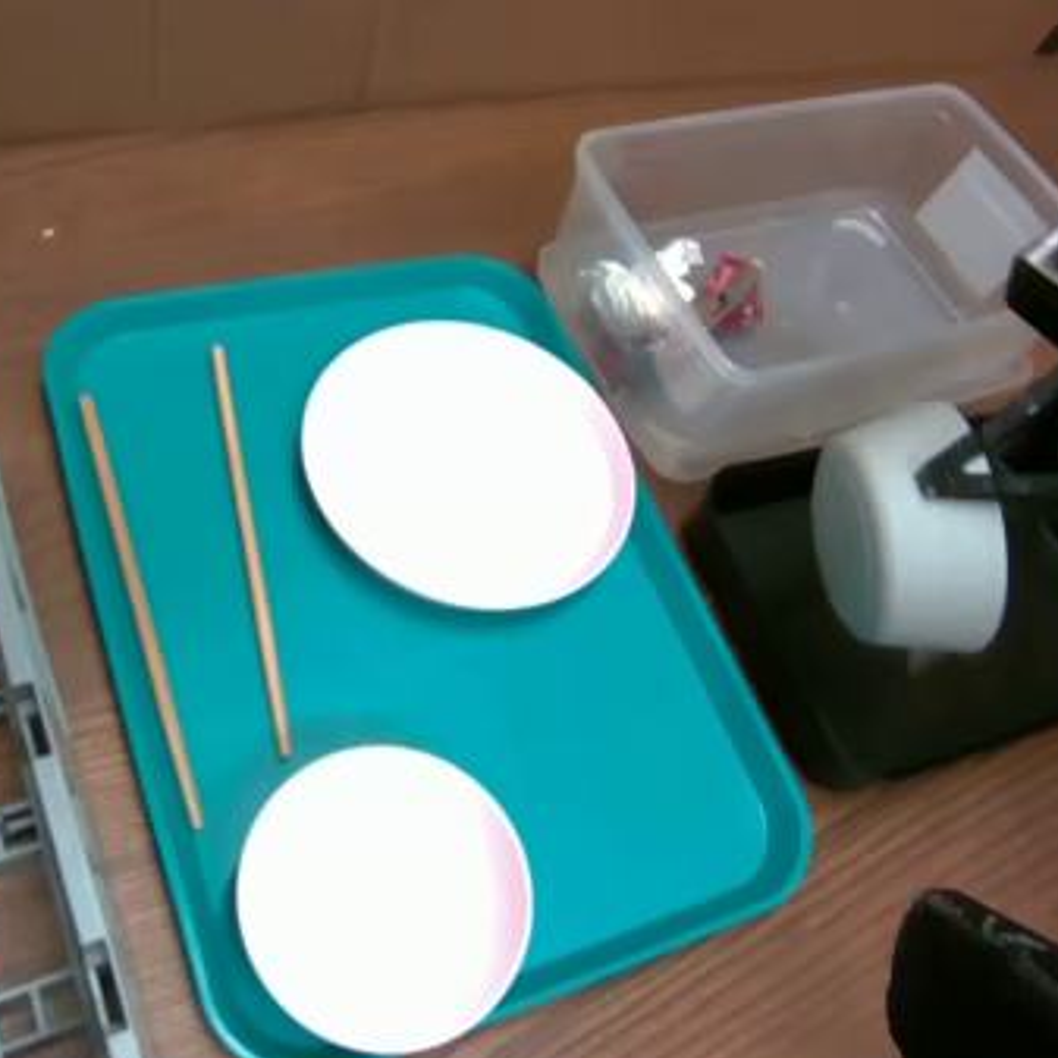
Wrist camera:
**Question:** How broad is the pink bowl in mm?
**Answer:** Roughly 122 mm.

**Question:** What's the depth of the pink bowl in this frame in mm?
**Answer:** Looks like 450 mm.

